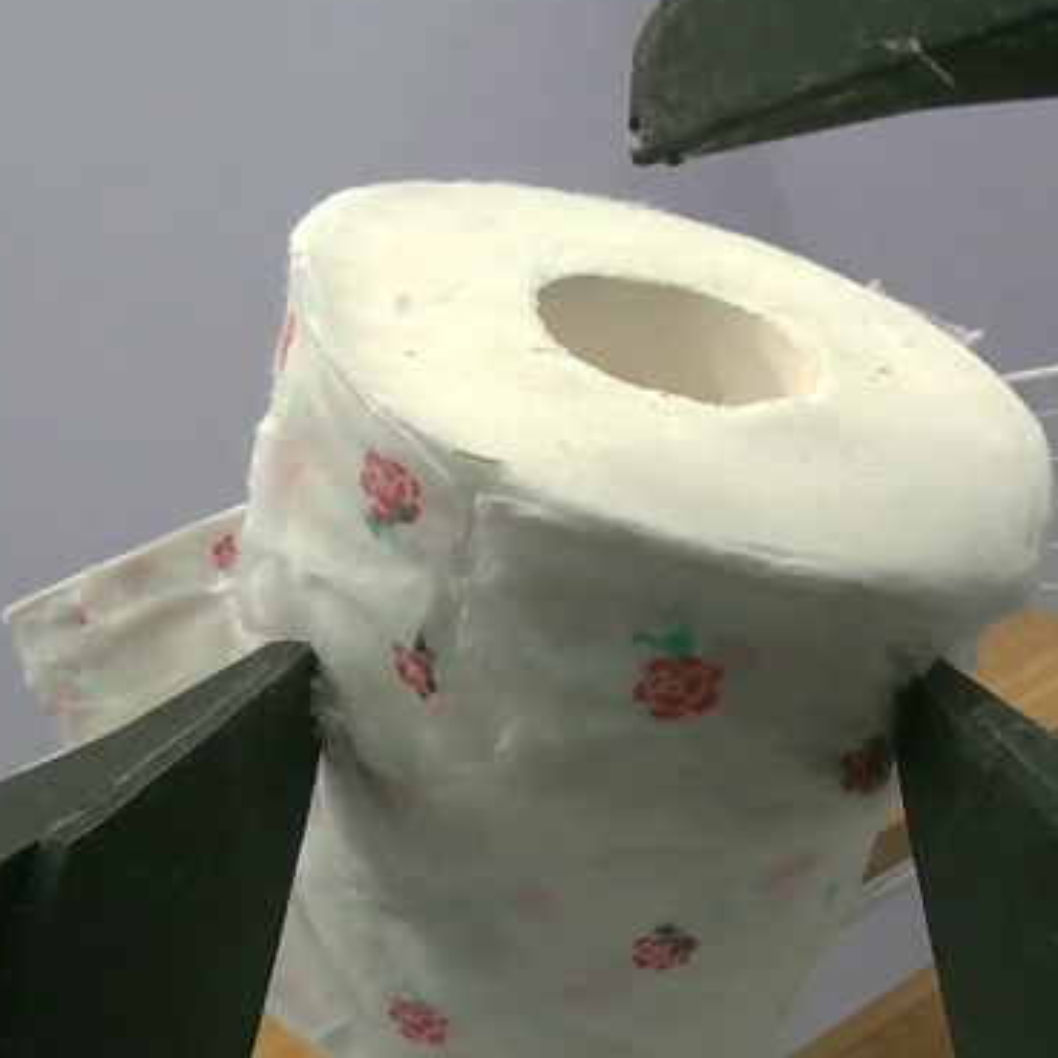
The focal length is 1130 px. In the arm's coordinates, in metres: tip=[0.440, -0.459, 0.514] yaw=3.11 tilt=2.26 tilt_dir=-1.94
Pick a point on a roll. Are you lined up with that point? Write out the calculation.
Roll: pixel (628, 501)
Going straight down, the gripper lands at: (614, 687)
Gap right in the image ≈ 0.013 m
Gap up in the image ≈ -0.034 m (measured in the arm's xy plane; from this camera angle, the point appears above the landing spot)
Image right, in the arm's axes = (cos(yaw), sin(yaw)) = (cos(3.11), sin(3.11)) = (-1.000, 0.032)
Image up, in the arm's axes = (-sin(yaw), cos(yaw)) = (-0.032, -1.000)
Move = gap right · image right + gap up · image up = 0.013 · (-1.000, 0.032) + (-0.034) · (-0.032, -1.000) = (-0.012, 0.034) m
Target = tip + move = (0.440, -0.459) + (-0.012, 0.034) = (0.428, -0.425) m
Length of the move = √((-0.012)² + 0.034²) = 0.036 m
Lined up (within 0.02 m)? 0.036 ≥ 0.02, so no
